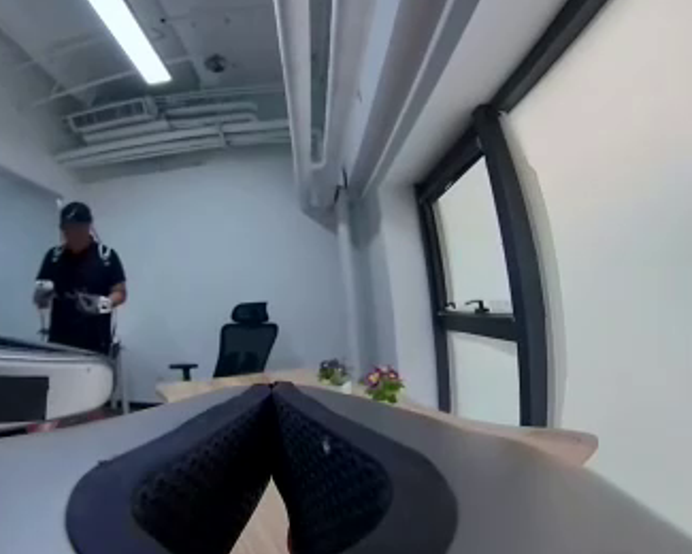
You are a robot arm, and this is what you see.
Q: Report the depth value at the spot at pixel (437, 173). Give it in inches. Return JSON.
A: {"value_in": 75.1}
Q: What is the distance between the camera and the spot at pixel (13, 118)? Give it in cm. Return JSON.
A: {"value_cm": 186.1}
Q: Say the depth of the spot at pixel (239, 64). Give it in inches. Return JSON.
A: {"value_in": 102.4}
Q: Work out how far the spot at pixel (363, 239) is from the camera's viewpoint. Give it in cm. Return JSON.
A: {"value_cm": 298.5}
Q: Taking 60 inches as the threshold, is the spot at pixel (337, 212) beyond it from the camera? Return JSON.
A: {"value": true}
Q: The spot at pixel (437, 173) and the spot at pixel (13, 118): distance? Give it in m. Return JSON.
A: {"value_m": 3.889}
